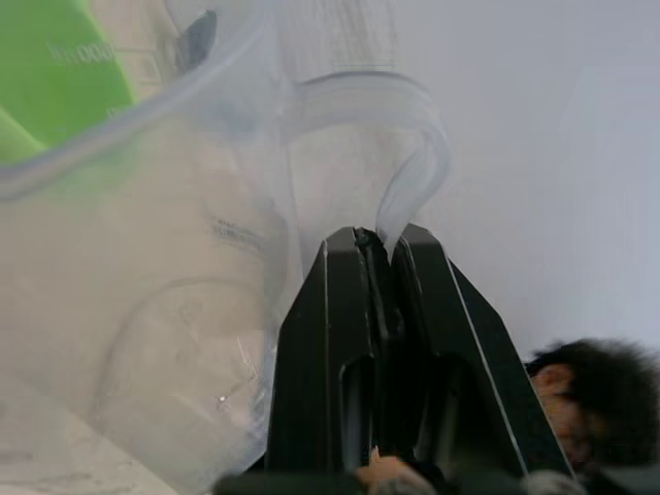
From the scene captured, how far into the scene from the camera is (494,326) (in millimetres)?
60

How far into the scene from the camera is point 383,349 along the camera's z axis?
6.0 cm

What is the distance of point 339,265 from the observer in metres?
0.07

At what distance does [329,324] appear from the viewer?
5.9 centimetres

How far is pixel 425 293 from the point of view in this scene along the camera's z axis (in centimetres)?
6.2

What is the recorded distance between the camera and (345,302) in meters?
0.06

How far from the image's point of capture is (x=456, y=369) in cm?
5.5

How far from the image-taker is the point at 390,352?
60 mm
